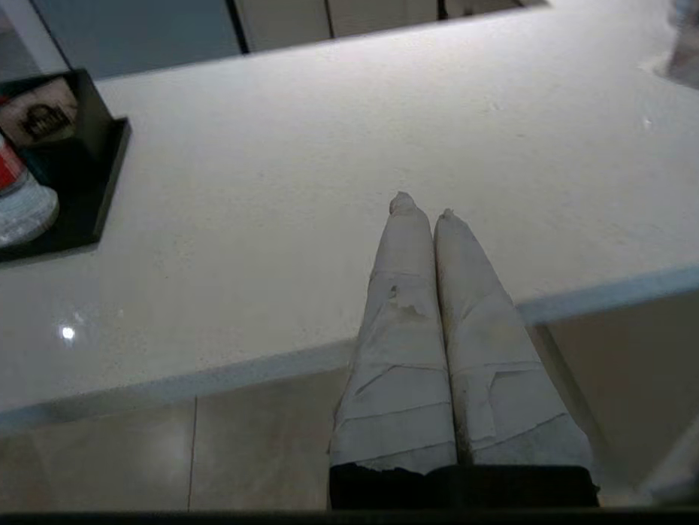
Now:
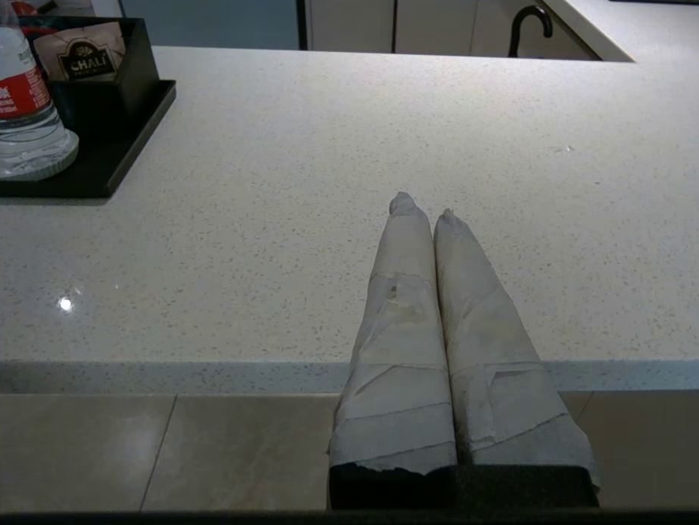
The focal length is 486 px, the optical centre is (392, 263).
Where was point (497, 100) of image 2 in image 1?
[426, 72]
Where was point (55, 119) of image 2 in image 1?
[32, 181]
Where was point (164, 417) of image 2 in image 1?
[189, 417]
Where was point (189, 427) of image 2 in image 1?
[215, 421]
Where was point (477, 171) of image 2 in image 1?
[415, 148]
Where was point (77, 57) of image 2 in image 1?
[35, 119]
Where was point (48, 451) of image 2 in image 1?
[92, 470]
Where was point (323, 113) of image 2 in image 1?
[270, 119]
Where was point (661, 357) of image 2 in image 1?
[583, 283]
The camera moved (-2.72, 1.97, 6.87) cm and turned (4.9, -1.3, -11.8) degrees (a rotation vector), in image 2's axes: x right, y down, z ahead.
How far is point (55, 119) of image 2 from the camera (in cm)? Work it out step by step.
Match in image 1: (32, 181)
Lens distortion: too large to triangulate
Depth ≈ 45.8 cm
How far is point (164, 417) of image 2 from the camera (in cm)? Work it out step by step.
Match in image 1: (189, 417)
Lens distortion: small
With the camera's turn undone = (189, 417) rotated by (-4.9, 1.3, 11.8) degrees = (165, 417)
Parallax in x = 165 - 164 = 1 px, too small to triangulate
Depth ≈ 122.4 cm
